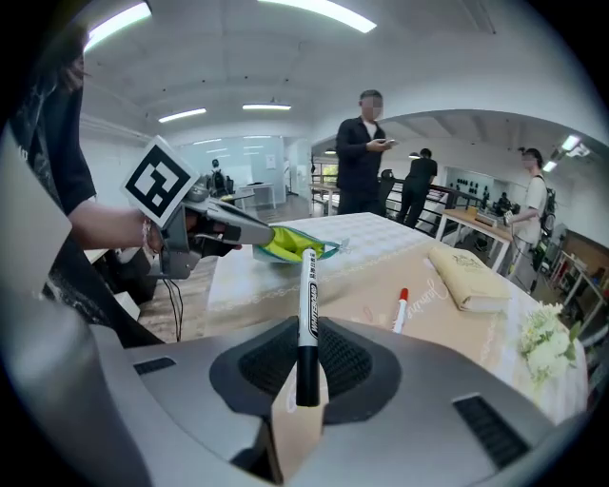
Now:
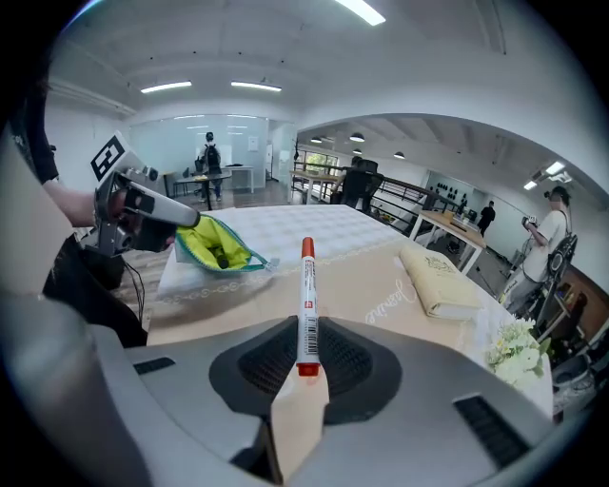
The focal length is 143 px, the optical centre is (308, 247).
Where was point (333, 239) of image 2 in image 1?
[363, 245]
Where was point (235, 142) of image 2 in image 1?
[253, 161]
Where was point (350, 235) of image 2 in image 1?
[379, 241]
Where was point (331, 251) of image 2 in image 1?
[364, 257]
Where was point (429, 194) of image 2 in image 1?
[450, 192]
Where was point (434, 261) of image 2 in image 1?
[461, 258]
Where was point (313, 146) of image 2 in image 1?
[328, 158]
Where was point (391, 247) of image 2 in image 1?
[420, 249]
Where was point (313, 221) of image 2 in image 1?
[342, 230]
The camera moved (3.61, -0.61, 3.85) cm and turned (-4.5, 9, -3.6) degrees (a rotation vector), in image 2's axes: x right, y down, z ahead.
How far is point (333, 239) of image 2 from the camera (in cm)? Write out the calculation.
Match in image 1: (363, 245)
Lens distortion: small
Corrected for the turn = (363, 245) rotated by (4.5, -9, 3.6) degrees = (339, 237)
Parallax in x = 339 - 333 = 6 px, too small to triangulate
Depth by eye ≈ 44.4 cm
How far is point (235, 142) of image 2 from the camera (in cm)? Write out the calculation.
Match in image 1: (253, 161)
Lens distortion: too large to triangulate
Depth by eye ≈ 355.5 cm
